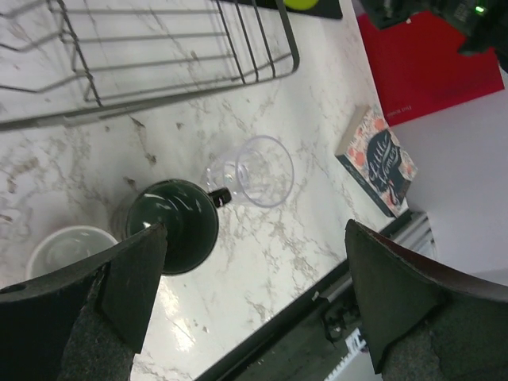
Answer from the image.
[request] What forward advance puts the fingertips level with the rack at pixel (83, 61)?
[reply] 240 mm.
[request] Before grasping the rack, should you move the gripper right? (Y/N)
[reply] N.
